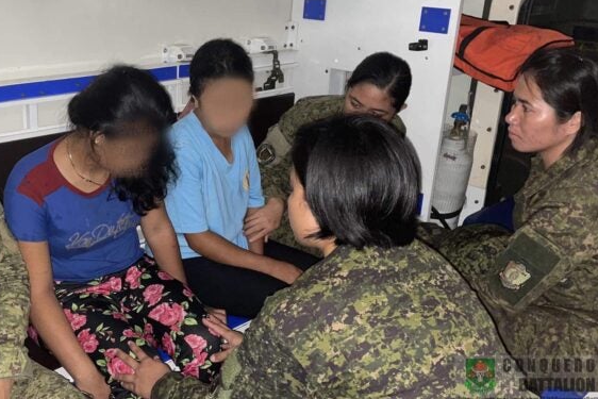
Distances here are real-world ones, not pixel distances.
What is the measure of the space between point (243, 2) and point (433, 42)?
83 centimetres

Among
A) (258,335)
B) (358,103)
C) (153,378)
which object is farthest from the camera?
(358,103)

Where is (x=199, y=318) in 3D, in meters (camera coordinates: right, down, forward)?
(-0.26, 0.31, 1.54)

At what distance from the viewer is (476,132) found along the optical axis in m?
3.10

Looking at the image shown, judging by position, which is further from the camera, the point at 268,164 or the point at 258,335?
the point at 268,164

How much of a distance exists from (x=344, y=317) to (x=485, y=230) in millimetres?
1370

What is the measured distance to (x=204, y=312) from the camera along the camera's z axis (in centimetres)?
158

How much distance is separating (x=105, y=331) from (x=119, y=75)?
2.00ft

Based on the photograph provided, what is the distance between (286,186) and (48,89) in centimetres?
90

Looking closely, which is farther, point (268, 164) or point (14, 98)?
point (268, 164)

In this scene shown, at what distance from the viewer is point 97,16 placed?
201 cm

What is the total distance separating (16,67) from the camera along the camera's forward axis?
1.86 metres

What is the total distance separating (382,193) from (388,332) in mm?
227

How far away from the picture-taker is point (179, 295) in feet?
5.19

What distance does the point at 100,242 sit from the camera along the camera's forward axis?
151cm

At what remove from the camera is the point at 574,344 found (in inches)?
62.9

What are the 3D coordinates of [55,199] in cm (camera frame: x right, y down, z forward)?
(-56, 0, 136)

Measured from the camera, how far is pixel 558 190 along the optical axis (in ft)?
5.03

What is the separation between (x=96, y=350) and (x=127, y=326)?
0.09m

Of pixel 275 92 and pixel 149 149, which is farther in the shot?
pixel 275 92

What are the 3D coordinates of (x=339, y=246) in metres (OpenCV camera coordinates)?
(0.07, 0.08, 1.00)

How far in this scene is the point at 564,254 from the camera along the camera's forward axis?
1502 mm

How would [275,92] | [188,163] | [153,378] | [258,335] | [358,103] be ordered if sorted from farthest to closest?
[275,92], [358,103], [188,163], [153,378], [258,335]
